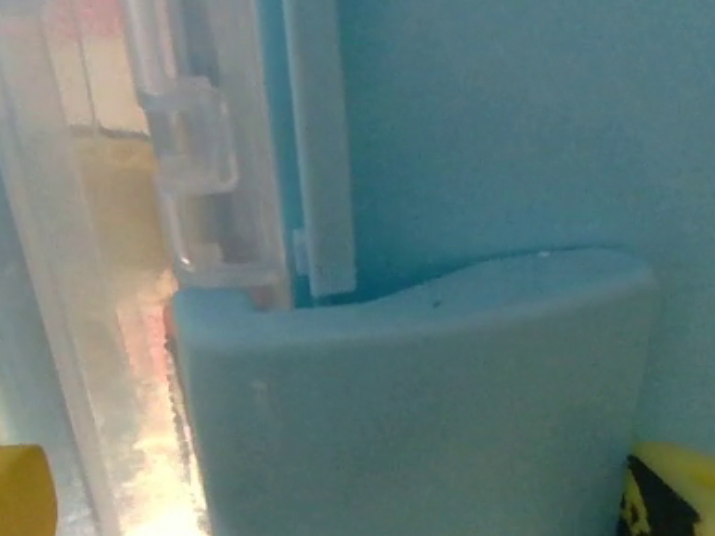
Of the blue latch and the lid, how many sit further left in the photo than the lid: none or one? None
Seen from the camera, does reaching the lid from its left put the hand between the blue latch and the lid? No
